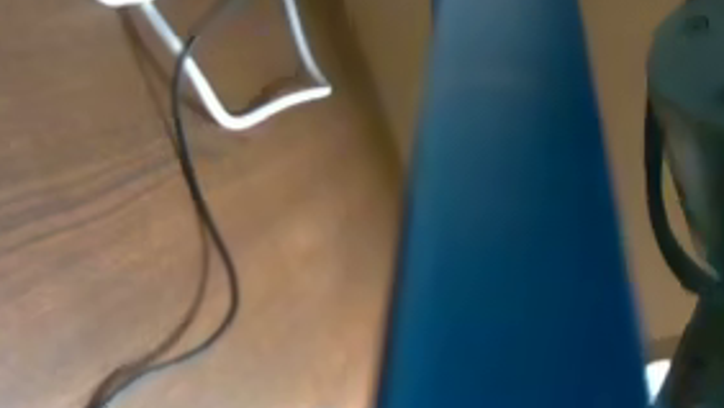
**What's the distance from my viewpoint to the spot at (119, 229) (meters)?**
Roughly 0.476 m.

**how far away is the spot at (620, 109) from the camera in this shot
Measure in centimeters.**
Looks like 88.7 cm.

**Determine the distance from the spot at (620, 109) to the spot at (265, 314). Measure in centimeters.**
Somewhere around 48.9 cm.

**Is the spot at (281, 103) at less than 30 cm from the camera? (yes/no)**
no

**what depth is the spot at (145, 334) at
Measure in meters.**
Around 0.469 m.

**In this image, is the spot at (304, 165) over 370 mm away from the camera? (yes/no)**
yes

